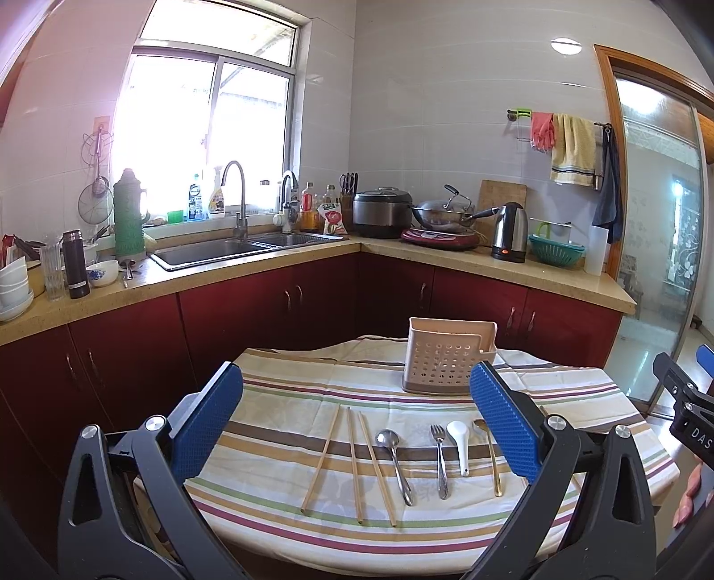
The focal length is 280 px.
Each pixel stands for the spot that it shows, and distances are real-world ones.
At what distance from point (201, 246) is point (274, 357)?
708 mm

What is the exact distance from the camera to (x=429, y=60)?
4.040 ft

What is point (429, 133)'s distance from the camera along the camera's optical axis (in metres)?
1.406

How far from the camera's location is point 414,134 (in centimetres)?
146.2

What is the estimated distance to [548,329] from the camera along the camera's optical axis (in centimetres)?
76.2

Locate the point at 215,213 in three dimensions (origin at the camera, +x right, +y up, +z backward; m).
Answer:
(-0.706, 0.371, -1.208)

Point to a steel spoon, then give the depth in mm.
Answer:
(395,464), 353 mm

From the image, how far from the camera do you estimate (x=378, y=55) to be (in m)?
1.429

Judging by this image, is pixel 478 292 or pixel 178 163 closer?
pixel 478 292

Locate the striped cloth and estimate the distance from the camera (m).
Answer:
(277, 450), 0.366 m

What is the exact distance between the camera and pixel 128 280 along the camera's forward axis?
0.539m

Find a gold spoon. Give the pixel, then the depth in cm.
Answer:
(496, 479), 30.2 cm

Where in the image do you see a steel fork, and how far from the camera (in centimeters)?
[441,460], 35.3 centimeters

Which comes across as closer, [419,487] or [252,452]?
[419,487]

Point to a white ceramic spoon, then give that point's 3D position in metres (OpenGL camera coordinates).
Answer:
(461,441), at (0.170, -0.251, -0.374)

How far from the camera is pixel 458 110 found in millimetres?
1249

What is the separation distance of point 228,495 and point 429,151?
1.711 metres

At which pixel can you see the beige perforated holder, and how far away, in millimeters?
(439, 356), 493 millimeters

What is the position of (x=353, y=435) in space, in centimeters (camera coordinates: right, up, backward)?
(-0.6, -24.7, -41.4)

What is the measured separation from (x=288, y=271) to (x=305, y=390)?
0.473m

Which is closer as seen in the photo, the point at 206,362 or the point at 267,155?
the point at 206,362

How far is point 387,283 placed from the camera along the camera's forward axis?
114.6cm

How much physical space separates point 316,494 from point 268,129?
1.714 meters
